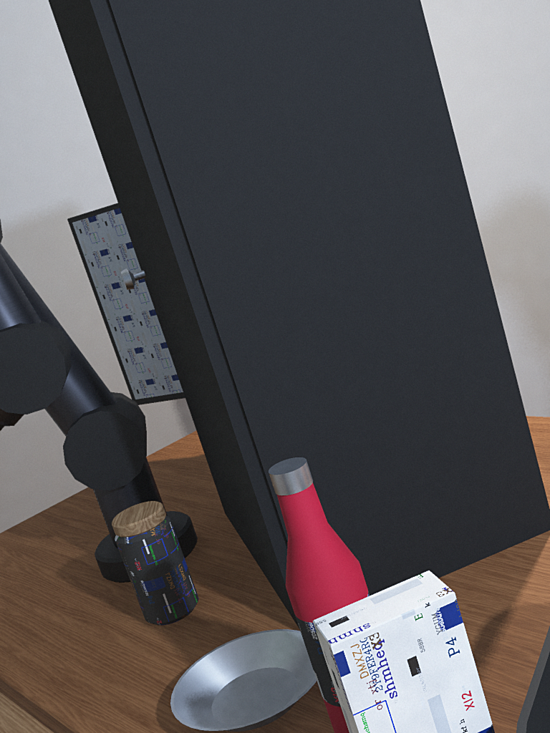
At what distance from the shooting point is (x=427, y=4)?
3.244 metres

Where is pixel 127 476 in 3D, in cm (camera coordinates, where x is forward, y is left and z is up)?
(111.9, 18.2, -13.6)

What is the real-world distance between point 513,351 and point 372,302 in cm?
281.2

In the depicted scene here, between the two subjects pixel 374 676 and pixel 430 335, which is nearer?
pixel 374 676

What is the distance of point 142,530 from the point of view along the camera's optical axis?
3.198 ft

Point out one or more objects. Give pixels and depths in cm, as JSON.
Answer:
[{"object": "plate", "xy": [244, 682], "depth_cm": 83.9}]

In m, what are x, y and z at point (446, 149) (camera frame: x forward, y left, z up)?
(0.854, -0.161, 0.205)

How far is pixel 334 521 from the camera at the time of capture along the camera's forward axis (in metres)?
0.883

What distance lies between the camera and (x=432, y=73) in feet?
2.753

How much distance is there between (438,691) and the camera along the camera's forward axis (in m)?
0.583

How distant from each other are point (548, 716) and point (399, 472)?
328mm

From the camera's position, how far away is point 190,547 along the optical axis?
116.9 cm

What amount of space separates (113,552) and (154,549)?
200 mm

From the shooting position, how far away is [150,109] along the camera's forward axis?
781mm

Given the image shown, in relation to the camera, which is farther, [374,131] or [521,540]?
[521,540]

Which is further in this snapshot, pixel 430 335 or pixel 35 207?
pixel 35 207

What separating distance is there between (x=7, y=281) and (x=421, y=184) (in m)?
0.505

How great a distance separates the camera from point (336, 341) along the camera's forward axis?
0.855 metres
